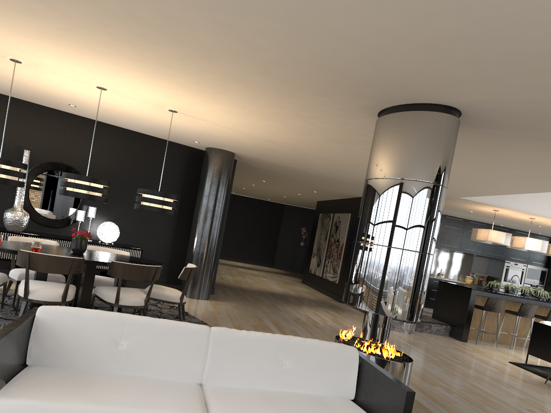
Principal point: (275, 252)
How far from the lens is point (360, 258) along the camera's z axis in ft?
14.3

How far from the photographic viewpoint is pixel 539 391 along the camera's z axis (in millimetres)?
6269

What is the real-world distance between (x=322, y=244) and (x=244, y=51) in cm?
1077

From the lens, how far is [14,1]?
3.45 metres

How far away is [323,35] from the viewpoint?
308 centimetres

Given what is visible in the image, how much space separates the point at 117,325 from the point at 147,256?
6157 mm

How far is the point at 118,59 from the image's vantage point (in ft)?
14.3

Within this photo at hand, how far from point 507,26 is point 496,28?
0.06 metres

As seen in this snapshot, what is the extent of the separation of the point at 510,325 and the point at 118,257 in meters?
8.34

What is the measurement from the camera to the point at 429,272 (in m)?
4.11

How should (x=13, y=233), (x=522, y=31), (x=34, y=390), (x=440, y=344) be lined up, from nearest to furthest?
1. (x=34, y=390)
2. (x=522, y=31)
3. (x=13, y=233)
4. (x=440, y=344)

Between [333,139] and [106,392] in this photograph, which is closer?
[106,392]

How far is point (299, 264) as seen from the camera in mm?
19702

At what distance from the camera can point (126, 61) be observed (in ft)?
14.3

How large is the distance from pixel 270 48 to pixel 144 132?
17.3 feet

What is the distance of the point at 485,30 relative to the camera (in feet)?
8.64

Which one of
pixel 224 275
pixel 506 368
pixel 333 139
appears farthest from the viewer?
pixel 224 275

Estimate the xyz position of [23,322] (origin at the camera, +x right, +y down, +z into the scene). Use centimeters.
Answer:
(-127, 36, 240)

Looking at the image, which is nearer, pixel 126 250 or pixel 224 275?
pixel 126 250

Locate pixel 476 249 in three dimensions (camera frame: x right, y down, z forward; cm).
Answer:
(539, -7, 1274)

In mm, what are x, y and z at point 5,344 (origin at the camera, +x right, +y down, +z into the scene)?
(-1228, 421, 2161)

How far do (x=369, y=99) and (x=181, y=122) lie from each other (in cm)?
342

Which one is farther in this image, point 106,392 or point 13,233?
point 13,233
